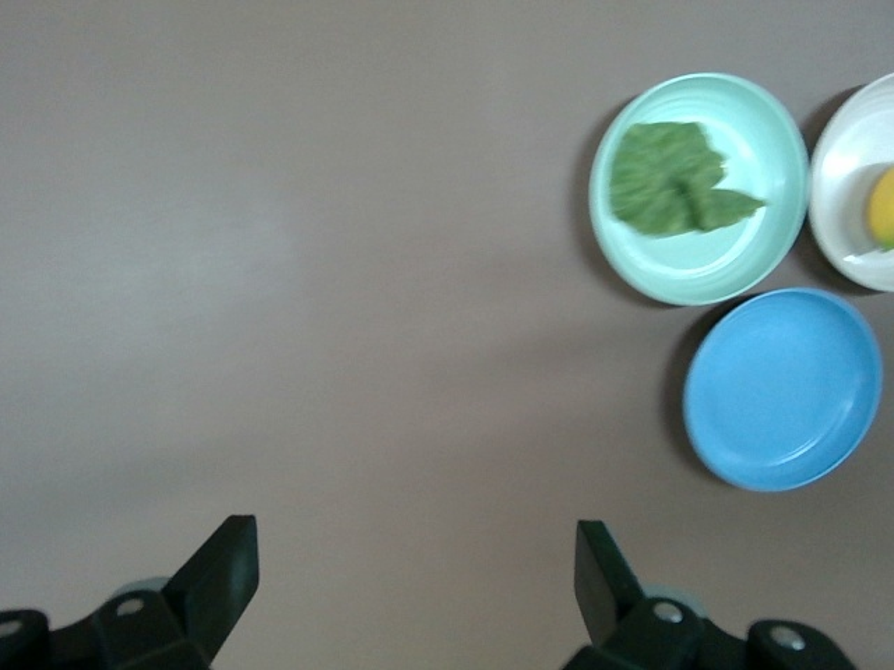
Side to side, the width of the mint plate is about 7.8 inches.
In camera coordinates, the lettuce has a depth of 18.7 inches.
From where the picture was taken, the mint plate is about 19.3 inches away.
